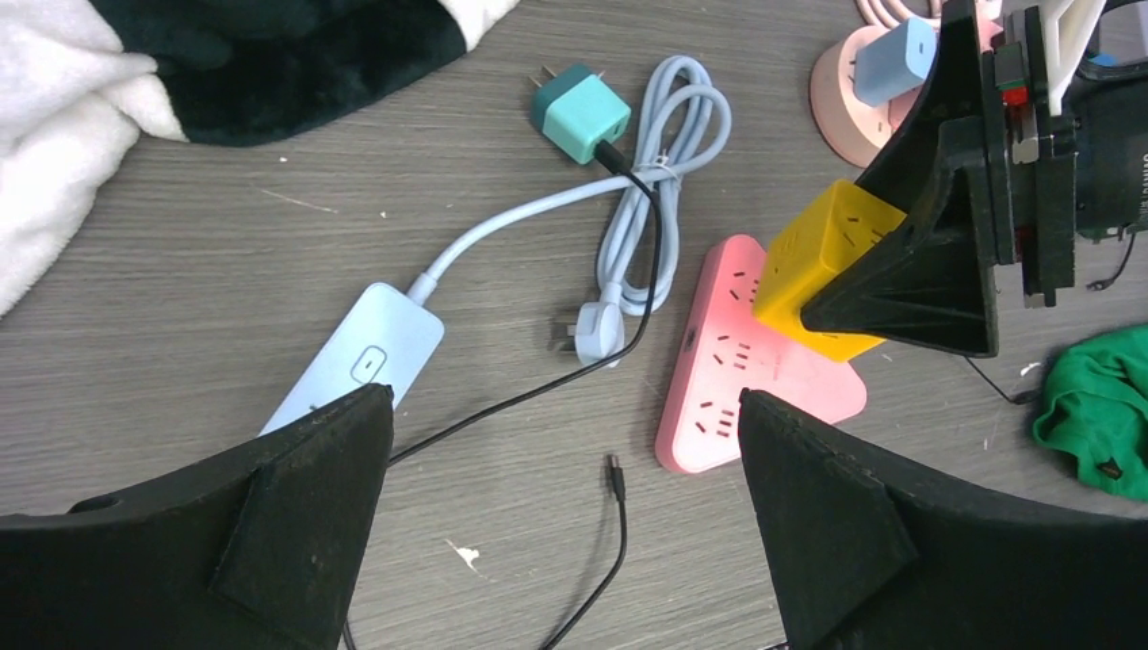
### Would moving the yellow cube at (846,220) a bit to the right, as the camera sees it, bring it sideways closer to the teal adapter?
no

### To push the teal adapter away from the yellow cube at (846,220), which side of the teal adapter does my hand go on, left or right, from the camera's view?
right

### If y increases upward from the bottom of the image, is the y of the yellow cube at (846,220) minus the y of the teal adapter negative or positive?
negative

